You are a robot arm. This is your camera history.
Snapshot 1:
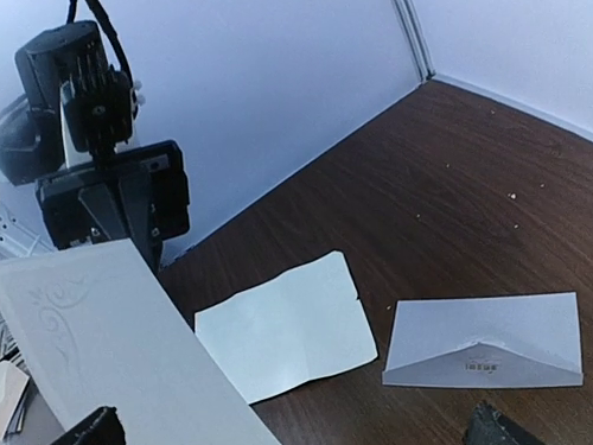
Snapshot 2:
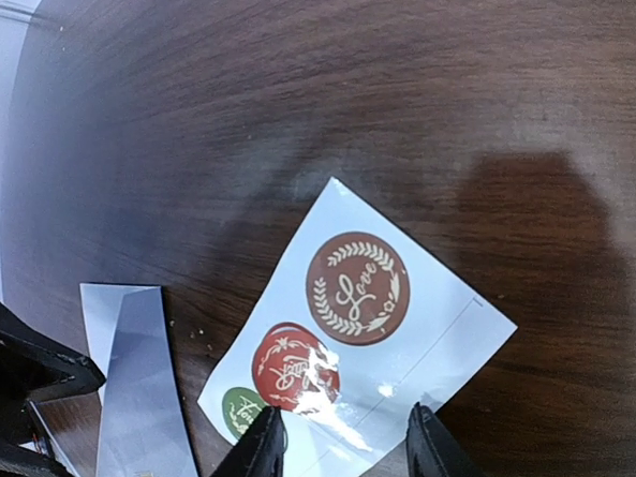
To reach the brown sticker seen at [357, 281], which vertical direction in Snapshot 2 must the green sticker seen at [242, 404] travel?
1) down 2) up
2) up
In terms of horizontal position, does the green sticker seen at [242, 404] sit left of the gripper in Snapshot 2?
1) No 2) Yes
2) Yes
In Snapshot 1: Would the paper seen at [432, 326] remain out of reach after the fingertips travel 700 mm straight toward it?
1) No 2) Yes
1) No
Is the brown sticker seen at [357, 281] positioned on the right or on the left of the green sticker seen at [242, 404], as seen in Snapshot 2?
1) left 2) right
2) right
